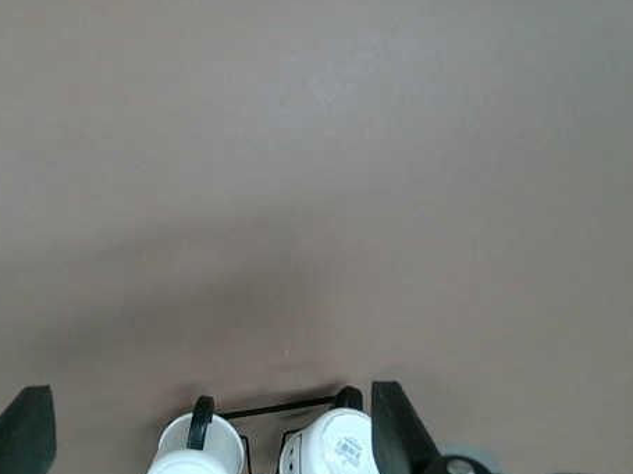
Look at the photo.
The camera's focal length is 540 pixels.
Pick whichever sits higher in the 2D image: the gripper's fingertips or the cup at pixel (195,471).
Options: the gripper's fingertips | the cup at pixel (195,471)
the gripper's fingertips
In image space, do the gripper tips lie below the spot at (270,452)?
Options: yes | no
no
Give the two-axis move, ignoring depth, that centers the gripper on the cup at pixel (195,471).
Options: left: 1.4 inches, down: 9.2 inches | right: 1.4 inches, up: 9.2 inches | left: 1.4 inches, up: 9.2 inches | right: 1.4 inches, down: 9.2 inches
left: 1.4 inches, down: 9.2 inches
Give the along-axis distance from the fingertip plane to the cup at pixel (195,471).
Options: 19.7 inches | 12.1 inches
12.1 inches
